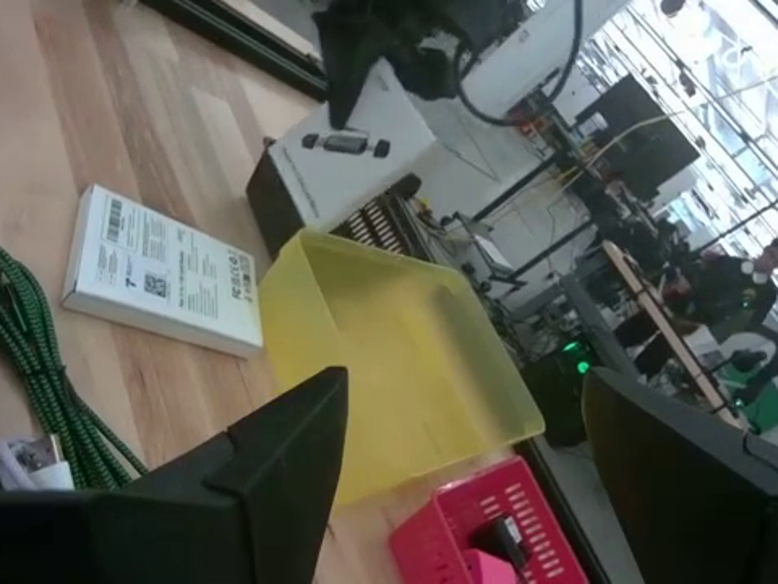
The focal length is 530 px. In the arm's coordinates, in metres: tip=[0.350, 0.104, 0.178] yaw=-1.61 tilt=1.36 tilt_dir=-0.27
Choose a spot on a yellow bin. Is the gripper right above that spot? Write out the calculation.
Yellow bin: pixel (402, 357)
Going straight down, the gripper lands: below the image
Offset right in the image ~ 0.192 m
Offset up in the image ~ 0.287 m
Image right, in the arm's axes = (cos(yaw), sin(yaw)) = (cos(-1.61), sin(-1.61)) = (-0.039, -0.999)
Image up, in the arm's axes = (-sin(yaw), cos(yaw)) = (0.999, -0.039)
Move = offset right * image right + offset up * image up = 0.192 * (-0.039, -0.999) + 0.287 * (0.999, -0.039) = (0.279, -0.203) m
Goal = tip + move = (0.350, 0.104) + (0.279, -0.203) = (0.629, -0.099) m
Distance to move = sqrt(0.279**2 + (-0.203)**2) = 0.345 m
Lined up (within 0.02 m)? 0.345 >= 0.02, so no
